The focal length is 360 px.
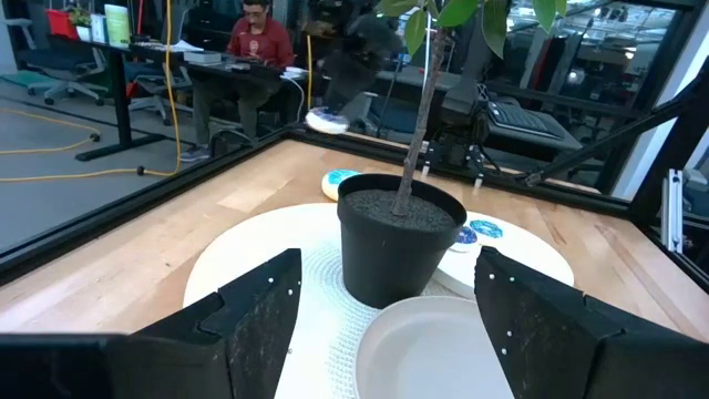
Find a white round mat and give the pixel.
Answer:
[256, 255]

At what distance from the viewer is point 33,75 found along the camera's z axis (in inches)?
134.64

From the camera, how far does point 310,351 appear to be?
0.932 feet

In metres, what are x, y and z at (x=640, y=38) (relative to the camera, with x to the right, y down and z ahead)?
(2.426, -1.418, 3.038)

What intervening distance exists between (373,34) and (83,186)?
2343mm

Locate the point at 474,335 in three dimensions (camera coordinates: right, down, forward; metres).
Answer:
(0.106, 0.120, 0.325)

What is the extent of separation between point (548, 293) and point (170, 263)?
14.18 inches

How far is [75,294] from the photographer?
0.976 feet

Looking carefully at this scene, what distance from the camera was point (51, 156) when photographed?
7.662 feet

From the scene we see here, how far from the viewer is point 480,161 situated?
742 mm

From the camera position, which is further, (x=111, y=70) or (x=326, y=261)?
(x=111, y=70)

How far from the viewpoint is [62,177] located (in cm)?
211.9

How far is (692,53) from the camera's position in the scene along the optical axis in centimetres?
281.8

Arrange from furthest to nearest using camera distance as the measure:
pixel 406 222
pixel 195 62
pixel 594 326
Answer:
pixel 195 62 > pixel 406 222 > pixel 594 326

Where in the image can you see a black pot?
[399,237]

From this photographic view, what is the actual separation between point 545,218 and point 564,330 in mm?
631

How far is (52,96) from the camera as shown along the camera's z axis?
331.0 centimetres

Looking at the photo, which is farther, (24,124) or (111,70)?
(24,124)

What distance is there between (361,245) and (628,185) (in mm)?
3308
